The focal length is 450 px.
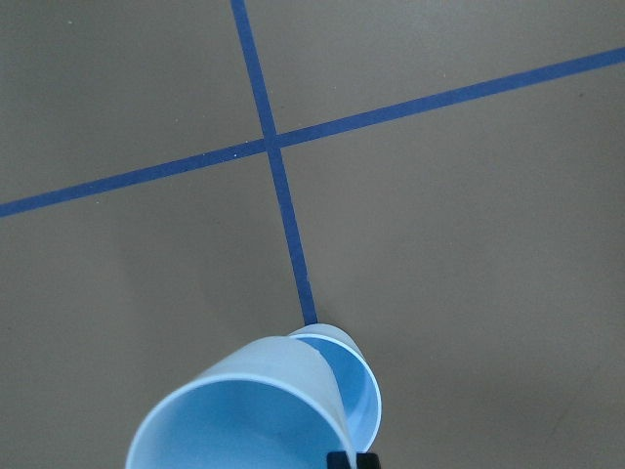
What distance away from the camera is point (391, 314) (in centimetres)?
32.1

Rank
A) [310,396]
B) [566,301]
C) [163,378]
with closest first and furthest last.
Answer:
1. [310,396]
2. [566,301]
3. [163,378]

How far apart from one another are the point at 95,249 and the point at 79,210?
0.032 metres

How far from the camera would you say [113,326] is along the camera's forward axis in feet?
1.119

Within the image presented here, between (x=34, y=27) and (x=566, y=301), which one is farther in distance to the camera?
(x=34, y=27)

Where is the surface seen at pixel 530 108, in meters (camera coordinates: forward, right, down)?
(0.310, 0.150, -0.086)

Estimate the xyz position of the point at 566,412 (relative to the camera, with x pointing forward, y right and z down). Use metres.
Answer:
(0.310, 0.175, 0.124)

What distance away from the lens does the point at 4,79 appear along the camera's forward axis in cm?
34.9

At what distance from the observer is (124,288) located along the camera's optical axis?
1.116 feet

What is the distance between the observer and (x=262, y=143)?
1.078 ft

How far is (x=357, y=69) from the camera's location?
0.322m

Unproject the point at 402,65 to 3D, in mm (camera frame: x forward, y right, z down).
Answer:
(319, 64, -118)

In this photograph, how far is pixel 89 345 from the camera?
13.51 inches

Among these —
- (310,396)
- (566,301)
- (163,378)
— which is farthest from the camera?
(163,378)

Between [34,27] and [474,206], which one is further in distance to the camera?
[34,27]

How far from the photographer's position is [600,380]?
0.307m

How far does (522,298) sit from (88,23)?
378 millimetres

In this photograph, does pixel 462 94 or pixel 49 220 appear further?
pixel 49 220

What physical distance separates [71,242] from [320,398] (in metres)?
0.266

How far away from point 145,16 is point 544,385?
392 millimetres

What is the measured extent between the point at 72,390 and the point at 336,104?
0.294m

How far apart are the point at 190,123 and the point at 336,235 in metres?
0.136

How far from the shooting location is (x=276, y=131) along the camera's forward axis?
1.075ft
